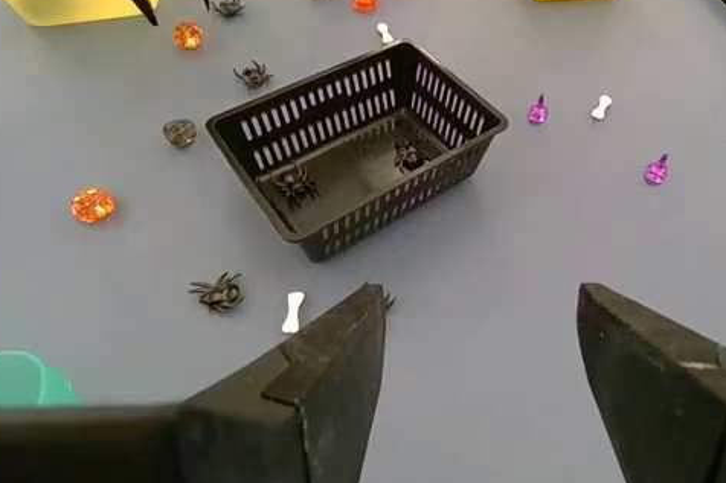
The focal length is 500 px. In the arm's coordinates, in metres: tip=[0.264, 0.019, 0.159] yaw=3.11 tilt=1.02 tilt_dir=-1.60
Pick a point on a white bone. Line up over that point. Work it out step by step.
White bone: at (296, 297)
Spot straight below the gripper: (457, 475)
Error right in the image: about -0.092 m
Error up in the image: about 0.091 m
Image right, in the arm's axes = (cos(yaw), sin(yaw)) = (cos(3.11), sin(3.11)) = (-1.000, 0.032)
Image up, in the arm's axes = (-sin(yaw), cos(yaw)) = (-0.032, -1.000)
Move = error right * image right + error up * image up = -0.092 * (-1.000, 0.032) + 0.091 * (-0.032, -1.000) = (0.089, -0.094) m
New position = tip + move = (0.264, 0.019) + (0.089, -0.094) = (0.353, -0.075) m
Distance to move = sqrt(0.089^2 + (-0.094)^2) = 0.129 m
Lined up to begin with (within 0.02 m)? 0.129 >= 0.02, so no
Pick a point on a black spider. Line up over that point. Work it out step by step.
Black spider: at (221, 297)
Spot straight below the gripper: (457, 475)
Error right in the image: about -0.135 m
Error up in the image: about 0.090 m
Image right, in the arm's axes = (cos(yaw), sin(yaw)) = (cos(3.11), sin(3.11)) = (-1.000, 0.032)
Image up, in the arm's axes = (-sin(yaw), cos(yaw)) = (-0.032, -1.000)
Move = error right * image right + error up * image up = -0.135 * (-1.000, 0.032) + 0.090 * (-0.032, -1.000) = (0.132, -0.094) m
New position = tip + move = (0.264, 0.019) + (0.132, -0.094) = (0.396, -0.075) m
Distance to move = sqrt(0.132^2 + (-0.094)^2) = 0.162 m
Lined up to begin with (within 0.02 m)? 0.162 >= 0.02, so no
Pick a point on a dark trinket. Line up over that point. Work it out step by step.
Dark trinket: at (255, 75)
Spot straight below the gripper: (457, 475)
Error right in the image: about -0.160 m
Error up in the image: about 0.291 m
Image right, in the arm's axes = (cos(yaw), sin(yaw)) = (cos(3.11), sin(3.11)) = (-1.000, 0.032)
Image up, in the arm's axes = (-sin(yaw), cos(yaw)) = (-0.032, -1.000)
Move = error right * image right + error up * image up = -0.160 * (-1.000, 0.032) + 0.291 * (-0.032, -1.000) = (0.151, -0.296) m
New position = tip + move = (0.264, 0.019) + (0.151, -0.296) = (0.415, -0.277) m
Distance to move = sqrt(0.151^2 + (-0.296)^2) = 0.332 m
Lined up to begin with (within 0.02 m)? 0.332 >= 0.02, so no
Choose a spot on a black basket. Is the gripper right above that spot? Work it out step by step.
Black basket: at (330, 128)
Spot straight below the gripper: (457, 475)
Error right in the image: about -0.087 m
Error up in the image: about 0.217 m
Image right, in the arm's axes = (cos(yaw), sin(yaw)) = (cos(3.11), sin(3.11)) = (-1.000, 0.032)
Image up, in the arm's axes = (-sin(yaw), cos(yaw)) = (-0.032, -1.000)
Move = error right * image right + error up * image up = -0.087 * (-1.000, 0.032) + 0.217 * (-0.032, -1.000) = (0.080, -0.220) m
New position = tip + move = (0.264, 0.019) + (0.080, -0.220) = (0.344, -0.201) m
Distance to move = sqrt(0.080^2 + (-0.220)^2) = 0.234 m
Lined up (within 0.02 m)? 0.234 >= 0.02, so no
